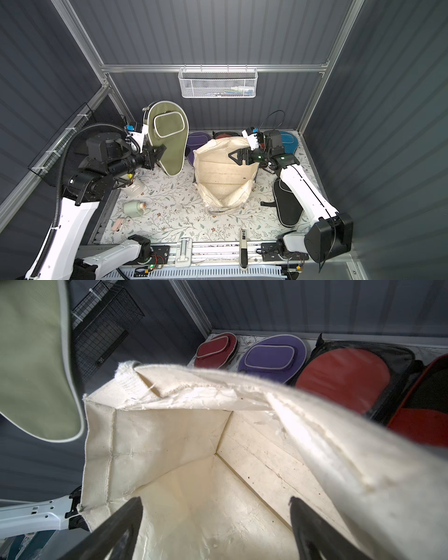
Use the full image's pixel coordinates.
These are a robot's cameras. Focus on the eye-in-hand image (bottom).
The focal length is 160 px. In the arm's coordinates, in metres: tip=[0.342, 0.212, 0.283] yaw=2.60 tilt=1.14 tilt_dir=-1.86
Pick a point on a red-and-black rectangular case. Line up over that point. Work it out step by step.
Red-and-black rectangular case: pixel (344, 377)
Where the gripper would land: (286, 527)
Offset right in the picture: about 0.174 m
Offset up in the picture: about 0.242 m
Picture right, in the arm's axes = (cos(yaw), sin(yaw)) = (cos(2.60), sin(2.60)) = (-0.857, 0.516)
Picture up, in the arm's axes = (-sin(yaw), cos(yaw)) = (-0.516, -0.857)
Move = offset right * picture right + offset up * picture up = 0.174 * (-0.857, 0.516) + 0.242 * (-0.516, -0.857) = (-0.274, -0.118) m
New position = tip + move = (0.342, 0.212) + (-0.274, -0.118) = (0.068, 0.094) m
Length of the move = sqrt((-0.274)^2 + (-0.118)^2) = 0.298 m
Already lined up (within 0.02 m)? 0.298 >= 0.02, so no
